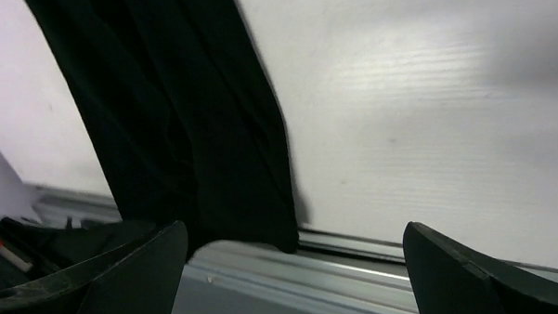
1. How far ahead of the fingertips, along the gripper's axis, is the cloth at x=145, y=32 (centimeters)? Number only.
19.0
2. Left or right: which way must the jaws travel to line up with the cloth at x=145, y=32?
left
